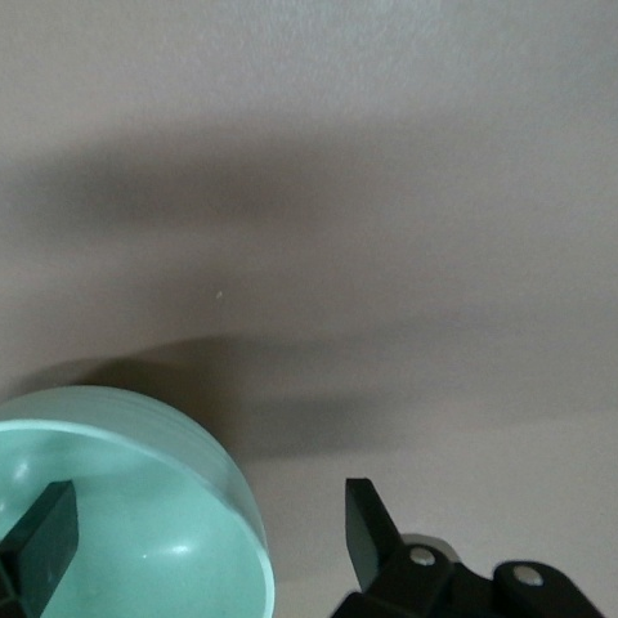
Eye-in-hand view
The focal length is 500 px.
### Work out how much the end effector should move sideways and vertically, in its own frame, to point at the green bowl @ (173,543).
Left: 20 mm and down: 49 mm

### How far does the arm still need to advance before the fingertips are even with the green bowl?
Roughly 50 mm

